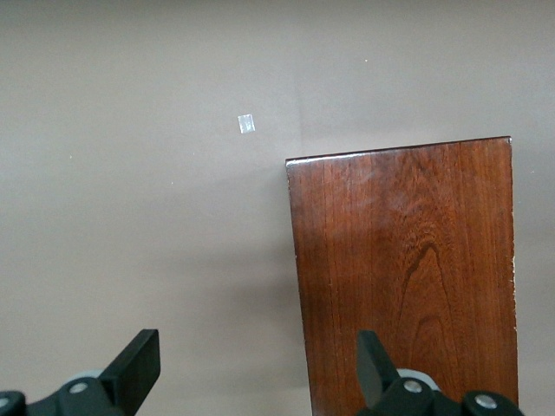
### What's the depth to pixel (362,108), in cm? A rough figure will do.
57 cm

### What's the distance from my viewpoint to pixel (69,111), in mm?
573 mm

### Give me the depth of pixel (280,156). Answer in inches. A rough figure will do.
23 in

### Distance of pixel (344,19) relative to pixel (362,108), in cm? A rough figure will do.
15 cm

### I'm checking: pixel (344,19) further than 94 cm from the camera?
no

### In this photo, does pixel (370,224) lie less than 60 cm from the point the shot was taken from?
yes

